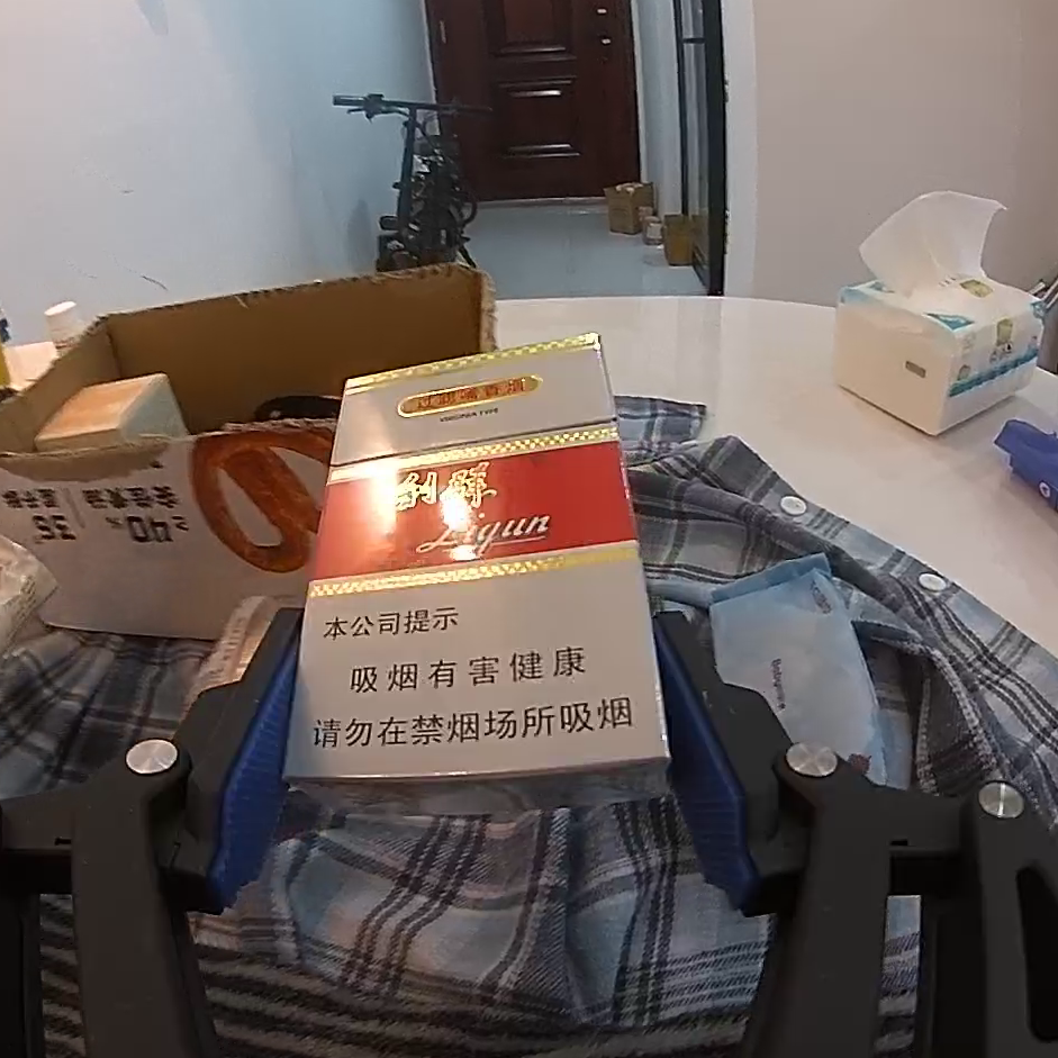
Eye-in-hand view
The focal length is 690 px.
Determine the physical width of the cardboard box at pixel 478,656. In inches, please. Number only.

2.1

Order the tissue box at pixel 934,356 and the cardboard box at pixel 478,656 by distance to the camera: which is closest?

cardboard box

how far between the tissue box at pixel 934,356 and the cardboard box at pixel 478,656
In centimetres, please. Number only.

34.4

